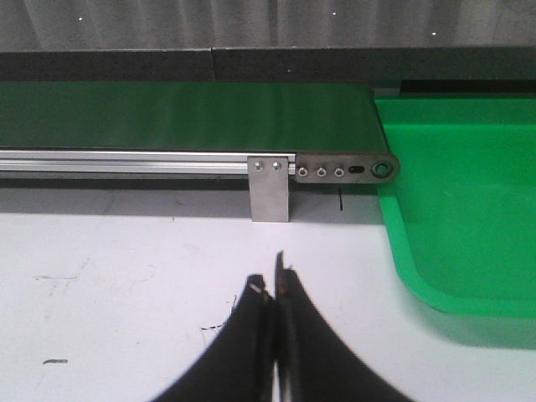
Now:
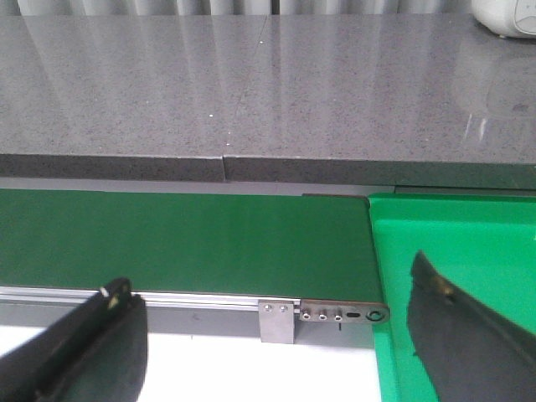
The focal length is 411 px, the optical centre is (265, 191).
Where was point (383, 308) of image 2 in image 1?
[391, 157]
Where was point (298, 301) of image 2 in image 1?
[293, 156]
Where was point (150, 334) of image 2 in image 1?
[123, 217]
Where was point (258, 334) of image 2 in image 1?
[249, 214]
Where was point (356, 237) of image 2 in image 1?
[359, 108]
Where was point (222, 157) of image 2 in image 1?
[211, 49]
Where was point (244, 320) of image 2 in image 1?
[235, 202]
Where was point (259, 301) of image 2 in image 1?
[248, 157]
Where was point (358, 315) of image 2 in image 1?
[362, 169]
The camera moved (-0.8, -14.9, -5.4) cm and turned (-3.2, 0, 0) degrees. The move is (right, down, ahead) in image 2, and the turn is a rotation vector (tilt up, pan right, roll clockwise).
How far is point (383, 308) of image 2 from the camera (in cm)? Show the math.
In image 1: (391, 157)
Lens distortion: small
With the camera's turn undone = (391, 157) rotated by (3.2, 0, 0) degrees = (392, 134)
Shift in y = 134 - 308 = -174 px
Pixels from centre = 134 - 191 = -57 px
Depth = (focal length * move down - pixels from centre * move ahead) / shift = (411 * (-14.9) - (-57) * (-5.4)) / (-174) = (-6123.9 - 307.8) / (-174) = -6431.7 / (-174) = 37.0 cm
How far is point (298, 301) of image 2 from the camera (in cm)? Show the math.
In image 1: (293, 156)
Lens distortion: small
With the camera's turn undone = (293, 156) rotated by (3.2, 0, 0) degrees = (293, 133)
Shift in y = 133 - 301 = -168 px
Pixels from centre = 133 - 191 = -58 px
Depth = (focal length * move down - pixels from centre * move ahead) / shift = (411 * (-14.9) - (-58) * (-5.4)) / (-168) = (-6123.9 - 313.2) / (-168) = -6437.1 / (-168) = 38.3 cm
